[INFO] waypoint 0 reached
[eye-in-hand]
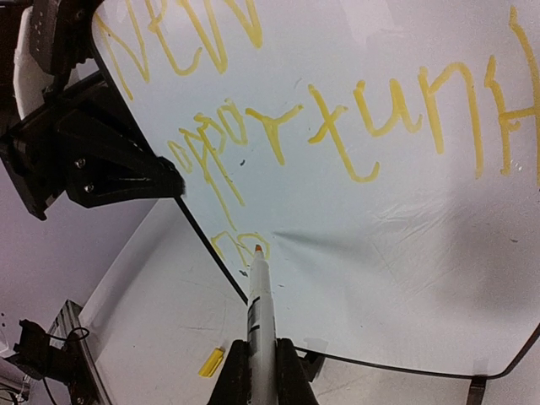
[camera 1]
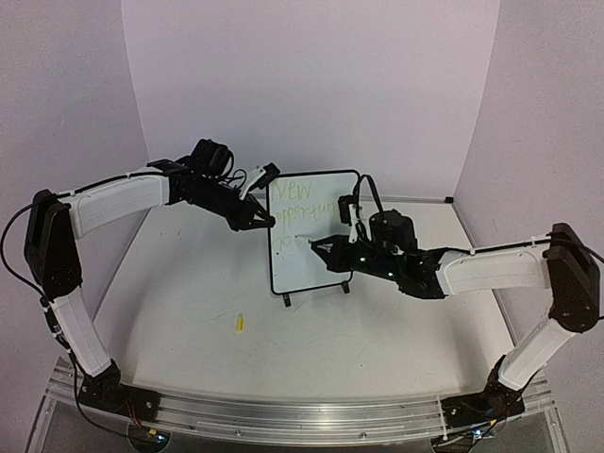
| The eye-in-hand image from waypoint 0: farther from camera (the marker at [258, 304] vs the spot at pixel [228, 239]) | The spot at pixel [228, 239] |
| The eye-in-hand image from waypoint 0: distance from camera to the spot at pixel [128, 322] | 45 cm |
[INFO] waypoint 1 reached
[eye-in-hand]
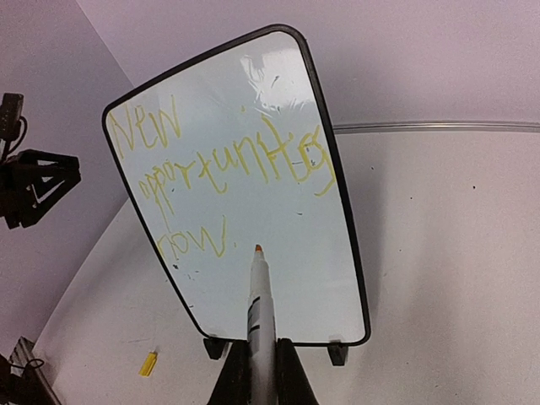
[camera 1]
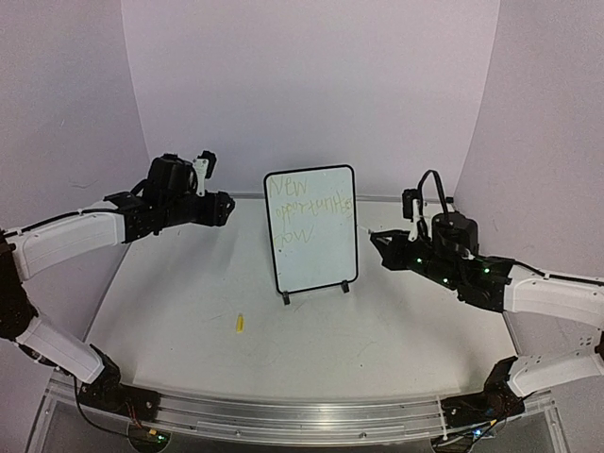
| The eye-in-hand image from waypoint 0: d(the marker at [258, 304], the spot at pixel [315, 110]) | 8 cm |
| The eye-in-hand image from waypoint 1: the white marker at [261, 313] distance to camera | 10 cm |
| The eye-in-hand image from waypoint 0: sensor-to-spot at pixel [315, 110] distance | 9 cm |
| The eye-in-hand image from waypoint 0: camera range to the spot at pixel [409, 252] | 11 cm |
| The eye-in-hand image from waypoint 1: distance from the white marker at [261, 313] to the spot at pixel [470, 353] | 27 cm |
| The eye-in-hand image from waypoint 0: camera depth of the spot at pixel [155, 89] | 12 cm |
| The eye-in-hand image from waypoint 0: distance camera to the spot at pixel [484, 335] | 12 cm |
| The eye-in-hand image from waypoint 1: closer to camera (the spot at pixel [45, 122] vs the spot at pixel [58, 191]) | The spot at pixel [58, 191] |
